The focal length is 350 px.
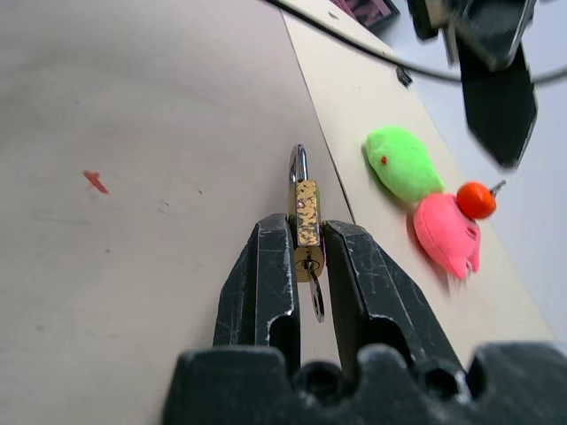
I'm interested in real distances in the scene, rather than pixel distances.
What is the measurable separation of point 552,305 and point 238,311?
0.605 metres

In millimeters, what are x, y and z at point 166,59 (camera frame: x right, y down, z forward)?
(-86, -114, 259)

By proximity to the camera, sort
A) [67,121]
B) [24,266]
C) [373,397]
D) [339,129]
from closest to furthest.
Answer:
1. [373,397]
2. [24,266]
3. [67,121]
4. [339,129]

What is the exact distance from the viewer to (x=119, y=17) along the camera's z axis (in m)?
0.250

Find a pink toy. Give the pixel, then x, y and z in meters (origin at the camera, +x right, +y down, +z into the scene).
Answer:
(448,230), at (0.166, 0.018, 0.346)

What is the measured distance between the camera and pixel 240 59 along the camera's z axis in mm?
331

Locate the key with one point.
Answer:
(315, 297)

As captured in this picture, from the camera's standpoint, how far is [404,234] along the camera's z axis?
361mm

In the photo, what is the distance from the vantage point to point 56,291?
0.464ft

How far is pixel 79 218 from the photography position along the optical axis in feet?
0.531

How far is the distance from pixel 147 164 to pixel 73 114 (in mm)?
46

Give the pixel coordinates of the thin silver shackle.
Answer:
(298, 163)

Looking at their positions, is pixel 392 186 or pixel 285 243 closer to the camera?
pixel 285 243

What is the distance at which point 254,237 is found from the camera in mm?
83

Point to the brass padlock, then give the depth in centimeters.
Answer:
(305, 218), 9.7 centimeters

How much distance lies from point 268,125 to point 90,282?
199mm

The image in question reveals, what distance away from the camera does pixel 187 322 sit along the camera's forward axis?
6.69 inches

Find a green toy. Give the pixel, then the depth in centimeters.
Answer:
(402,163), 36.5 centimeters

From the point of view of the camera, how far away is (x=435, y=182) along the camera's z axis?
381 mm

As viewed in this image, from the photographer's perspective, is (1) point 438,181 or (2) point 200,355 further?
(1) point 438,181

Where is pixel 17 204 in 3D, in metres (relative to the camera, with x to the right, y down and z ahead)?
(-0.114, -0.003, 0.148)
